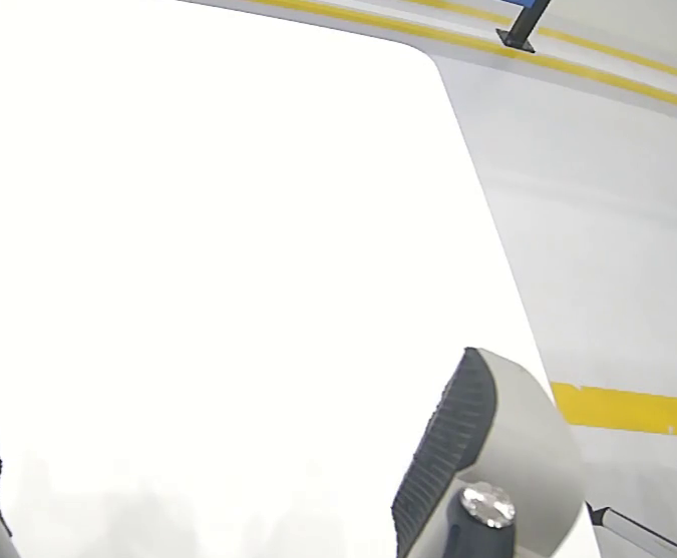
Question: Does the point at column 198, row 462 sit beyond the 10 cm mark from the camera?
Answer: yes

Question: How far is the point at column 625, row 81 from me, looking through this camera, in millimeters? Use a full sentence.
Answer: The distance between the lens and the point at column 625, row 81 is 2225 mm.

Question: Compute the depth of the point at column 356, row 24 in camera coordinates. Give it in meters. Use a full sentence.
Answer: The point at column 356, row 24 has a depth from the camera of 1.769 m.

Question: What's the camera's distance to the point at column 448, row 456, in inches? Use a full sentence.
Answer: The point at column 448, row 456 lies at roughly 3.7 in from the camera.

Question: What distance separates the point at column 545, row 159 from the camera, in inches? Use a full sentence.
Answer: Along the camera's viewing axis, the point at column 545, row 159 is 68.8 in out.

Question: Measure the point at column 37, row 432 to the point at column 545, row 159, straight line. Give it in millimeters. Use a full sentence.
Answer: The 3D distance between the point at column 37, row 432 and the point at column 545, row 159 comes to 1811 mm.

